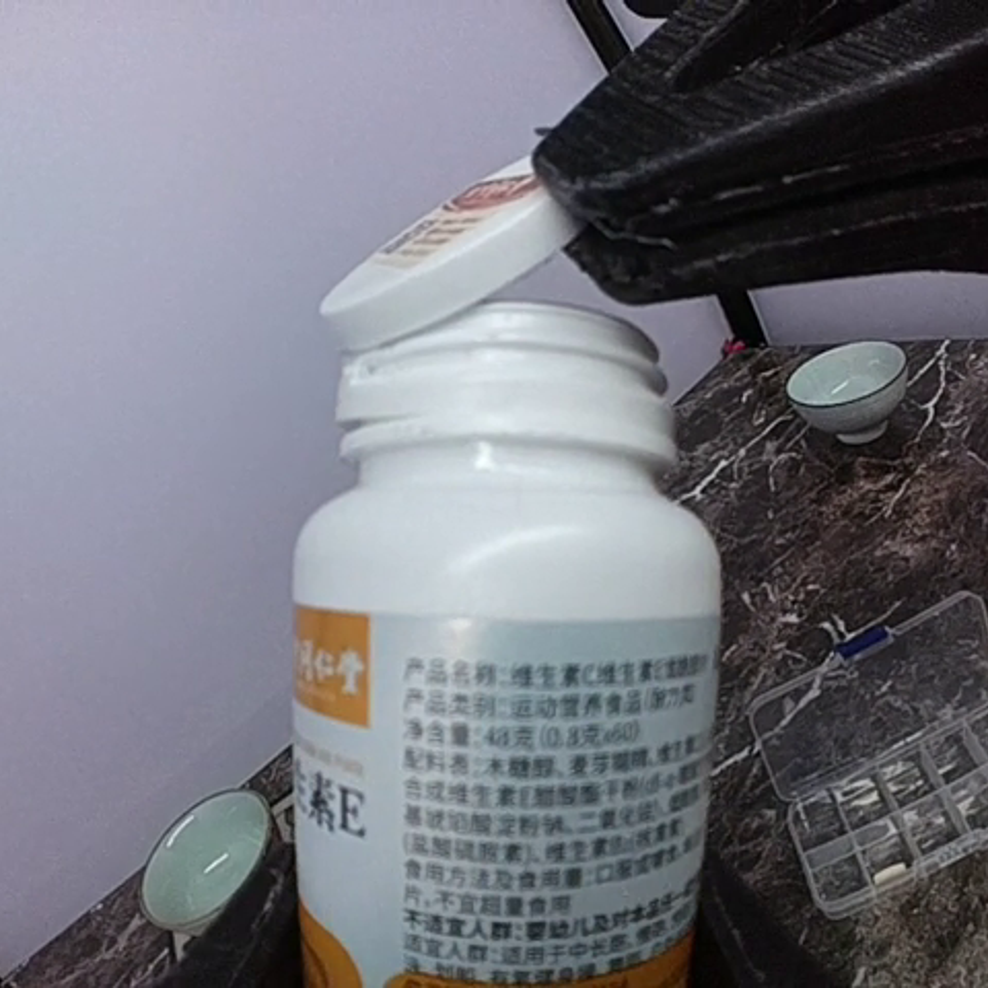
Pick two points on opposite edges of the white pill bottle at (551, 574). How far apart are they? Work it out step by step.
True size ≈ 4.3 cm
Edges: (295, 574), (719, 574)
Size in pixels = 719 − 295 = 424 px
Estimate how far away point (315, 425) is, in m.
0.638
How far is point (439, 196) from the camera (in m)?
0.676
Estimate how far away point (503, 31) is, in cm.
69.0
